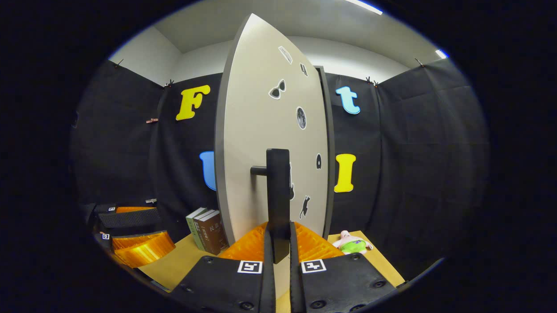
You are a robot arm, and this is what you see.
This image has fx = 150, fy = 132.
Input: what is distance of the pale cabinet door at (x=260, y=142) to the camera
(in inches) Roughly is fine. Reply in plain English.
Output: It's about 6 inches away.
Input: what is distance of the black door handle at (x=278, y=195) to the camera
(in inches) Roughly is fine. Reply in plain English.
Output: It's about 5 inches away.
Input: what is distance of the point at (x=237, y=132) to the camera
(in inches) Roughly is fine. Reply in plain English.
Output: It's about 5 inches away.
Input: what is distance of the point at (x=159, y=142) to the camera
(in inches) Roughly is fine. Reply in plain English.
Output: It's about 30 inches away.
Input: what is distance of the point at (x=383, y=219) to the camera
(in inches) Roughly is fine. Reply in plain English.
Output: It's about 30 inches away.
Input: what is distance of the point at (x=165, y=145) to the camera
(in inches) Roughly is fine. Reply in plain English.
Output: It's about 30 inches away.
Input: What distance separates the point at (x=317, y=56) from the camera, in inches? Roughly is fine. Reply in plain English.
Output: Around 37 inches.
